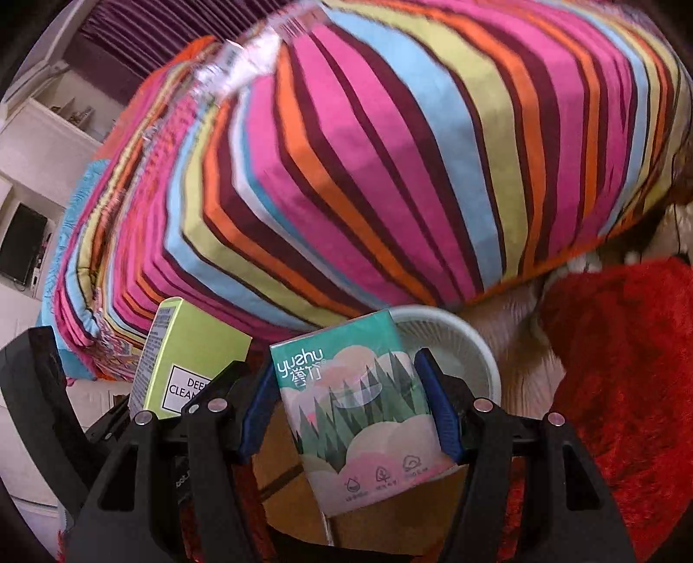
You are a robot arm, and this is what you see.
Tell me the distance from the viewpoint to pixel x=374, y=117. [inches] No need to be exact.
6 in
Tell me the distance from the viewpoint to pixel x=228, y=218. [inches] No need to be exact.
8 in
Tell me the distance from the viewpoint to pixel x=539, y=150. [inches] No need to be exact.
6 in
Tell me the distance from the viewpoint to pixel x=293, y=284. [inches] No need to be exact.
11 in
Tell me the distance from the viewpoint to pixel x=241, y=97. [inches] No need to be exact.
9 in
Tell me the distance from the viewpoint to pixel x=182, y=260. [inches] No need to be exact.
9 in
